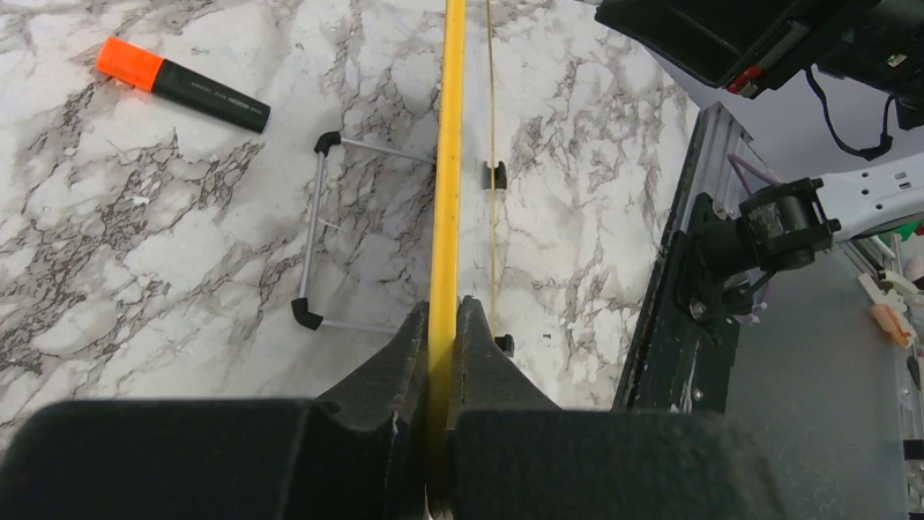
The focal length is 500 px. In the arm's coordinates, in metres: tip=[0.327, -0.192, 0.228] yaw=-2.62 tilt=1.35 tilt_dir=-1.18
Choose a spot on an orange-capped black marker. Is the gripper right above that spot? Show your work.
Orange-capped black marker: at (127, 62)
Spot straight below the gripper: (290, 404)
Gap right in the image ~ -0.138 m
Gap up in the image ~ 0.202 m
Image right, in the arm's axes = (cos(yaw), sin(yaw)) = (cos(-2.62), sin(-2.62)) = (-0.867, -0.498)
Image up, in the arm's axes = (-sin(yaw), cos(yaw)) = (0.498, -0.867)
Move = gap right * image right + gap up * image up = -0.138 * (-0.867, -0.498) + 0.202 * (0.498, -0.867) = (0.220, -0.106) m
New position = tip + move = (0.327, -0.192) + (0.220, -0.106) = (0.547, -0.298) m
Distance to move = sqrt(0.220**2 + (-0.106)**2) = 0.244 m
Lined up (within 0.02 m)? 0.244 >= 0.02, so no
